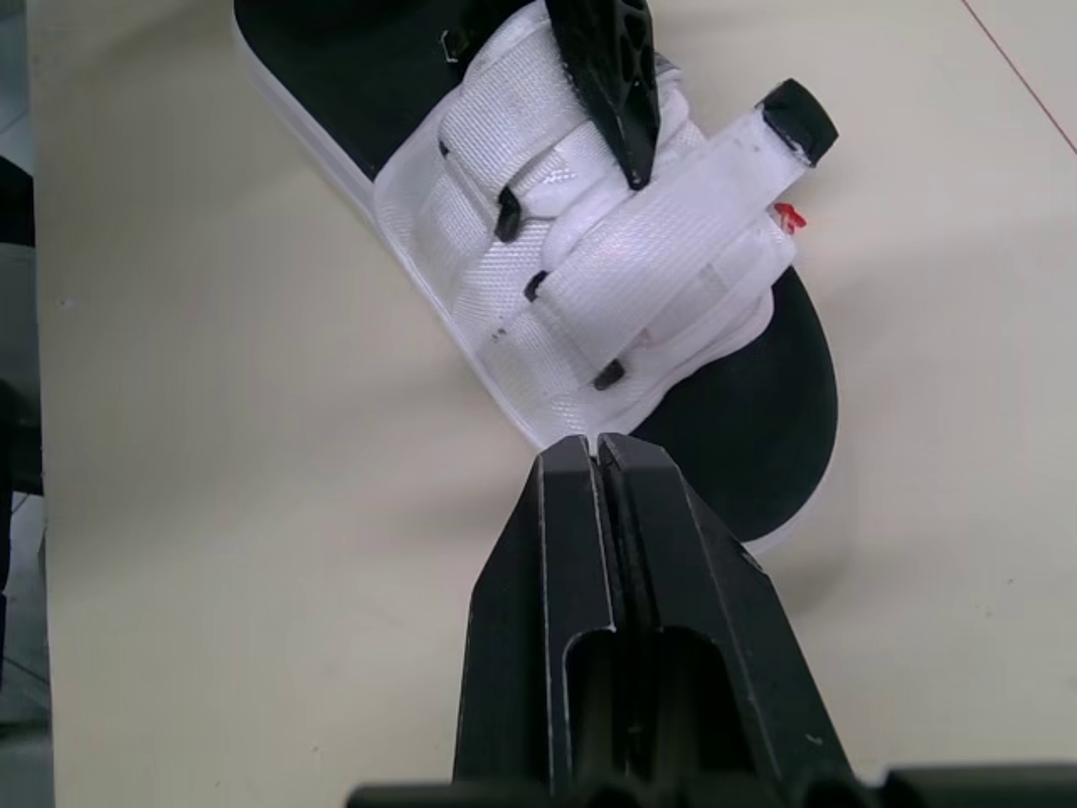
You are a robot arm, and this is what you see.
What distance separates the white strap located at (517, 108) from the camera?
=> 15.3 cm.
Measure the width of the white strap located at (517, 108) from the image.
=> 3.2 cm.
